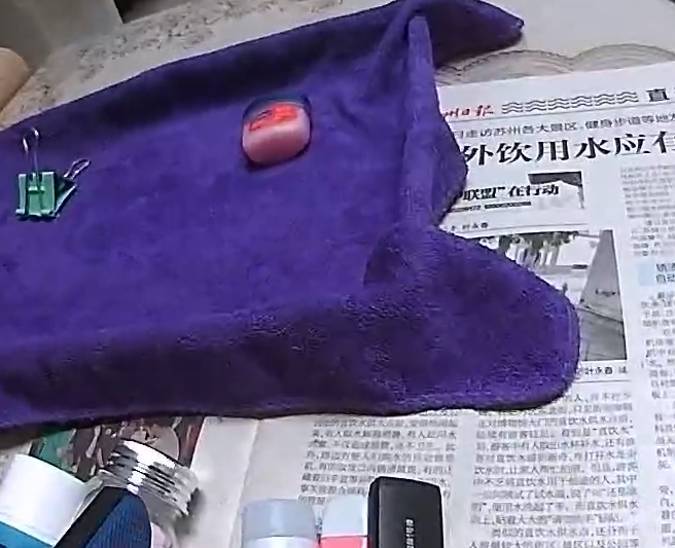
The camera sees point (x=466, y=277) at a depth of 19.4 cm.
In this image, the depth of point (x=210, y=326) is roughly 20.5 cm.
Straight-line distance, point (x=210, y=326) to point (x=206, y=225): 10.2 cm.
The vector from point (x=439, y=299) to point (x=109, y=276) has a length of 17.8 cm.
Of point (x=206, y=225) and point (x=439, y=299), the more remote from the camera is point (x=206, y=225).
The camera is separated from point (x=26, y=199) by 36.7 cm.
The camera's distance to point (x=109, y=276) comes out to 29.8 cm.
